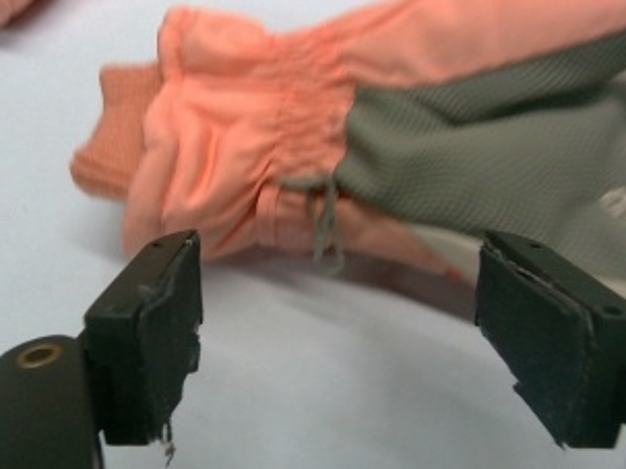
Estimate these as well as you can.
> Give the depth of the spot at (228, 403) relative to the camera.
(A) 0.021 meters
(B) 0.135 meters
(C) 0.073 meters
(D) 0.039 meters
(B) 0.135 meters
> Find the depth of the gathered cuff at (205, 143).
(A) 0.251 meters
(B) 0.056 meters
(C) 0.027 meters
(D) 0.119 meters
(D) 0.119 meters
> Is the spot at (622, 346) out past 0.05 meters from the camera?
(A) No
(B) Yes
(B) Yes
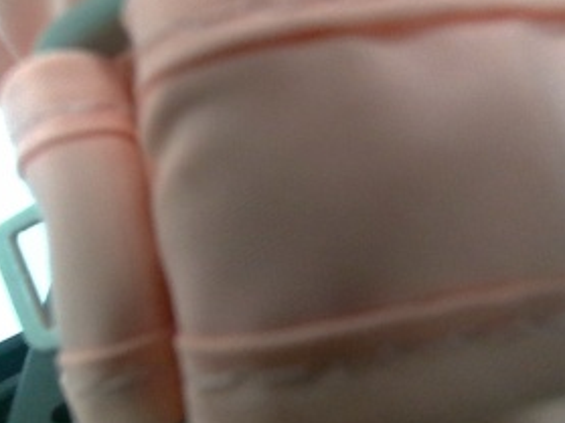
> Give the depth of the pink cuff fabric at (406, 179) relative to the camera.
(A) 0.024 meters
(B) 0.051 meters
(B) 0.051 meters
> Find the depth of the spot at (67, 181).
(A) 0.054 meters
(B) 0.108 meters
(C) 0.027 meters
(A) 0.054 meters
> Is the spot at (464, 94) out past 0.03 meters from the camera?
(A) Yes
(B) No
(A) Yes
